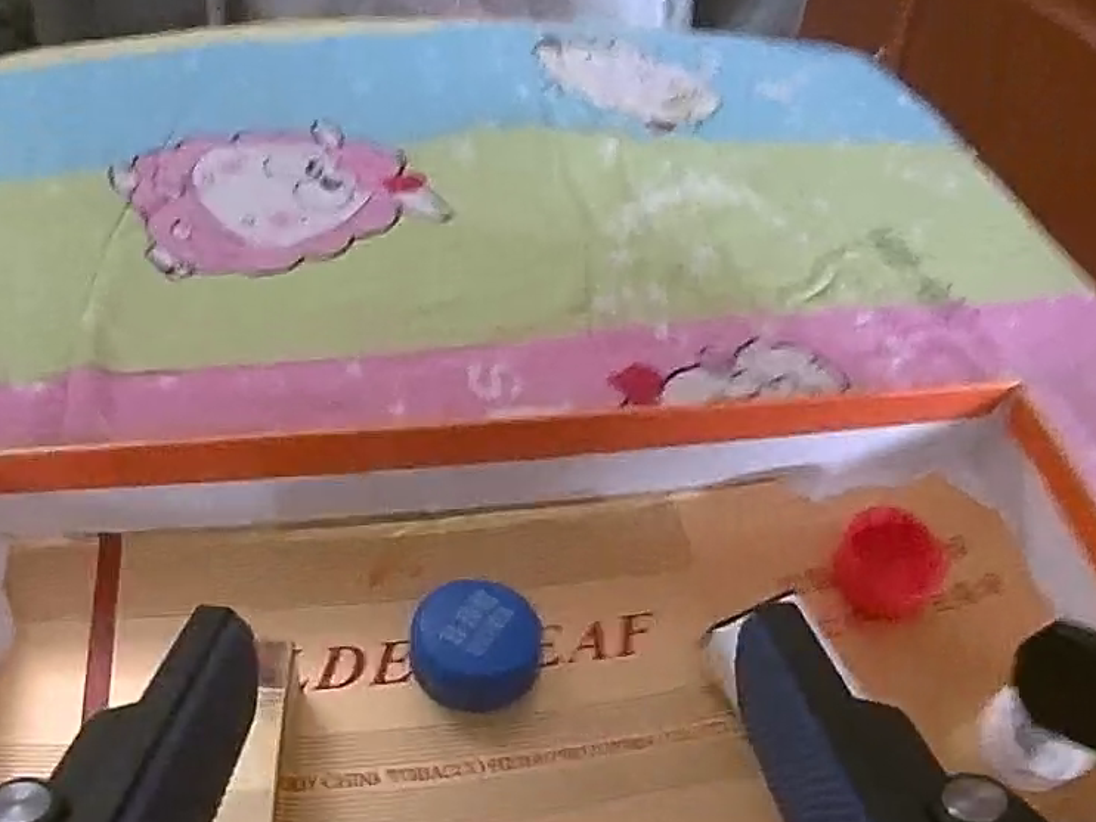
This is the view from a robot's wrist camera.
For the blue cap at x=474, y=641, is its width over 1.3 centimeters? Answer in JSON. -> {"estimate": true}
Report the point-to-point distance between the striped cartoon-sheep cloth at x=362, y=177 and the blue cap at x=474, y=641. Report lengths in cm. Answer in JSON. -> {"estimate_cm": 21.8}
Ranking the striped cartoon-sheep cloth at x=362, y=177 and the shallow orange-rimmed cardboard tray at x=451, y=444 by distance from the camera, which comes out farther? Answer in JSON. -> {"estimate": "striped cartoon-sheep cloth"}
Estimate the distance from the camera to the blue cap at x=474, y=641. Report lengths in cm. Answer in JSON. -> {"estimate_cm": 19.0}
